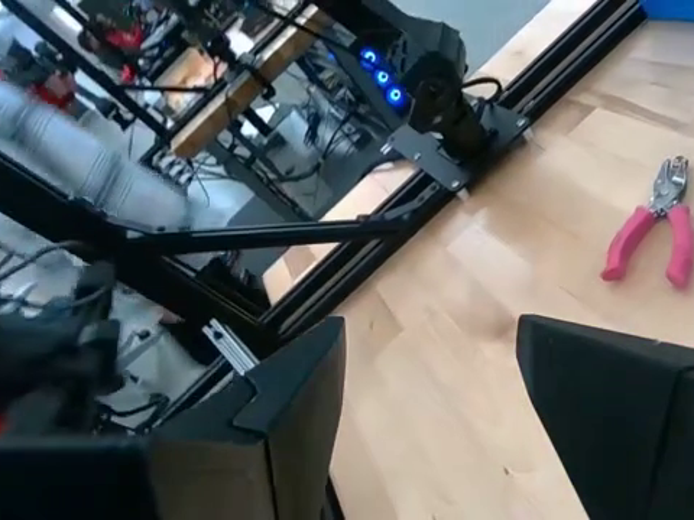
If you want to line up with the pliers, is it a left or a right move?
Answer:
right
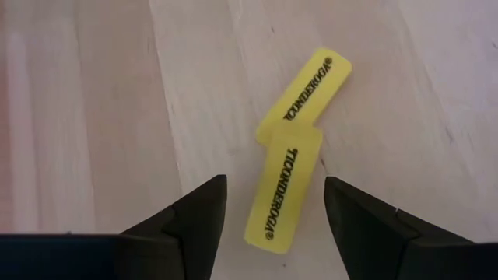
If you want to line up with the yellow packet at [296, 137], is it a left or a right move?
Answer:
right
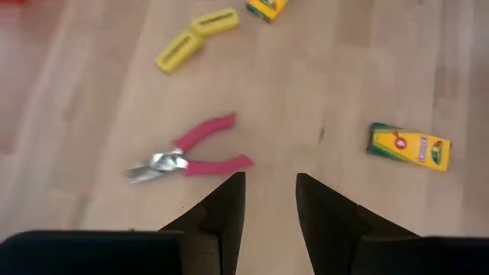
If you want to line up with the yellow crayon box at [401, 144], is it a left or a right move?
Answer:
right
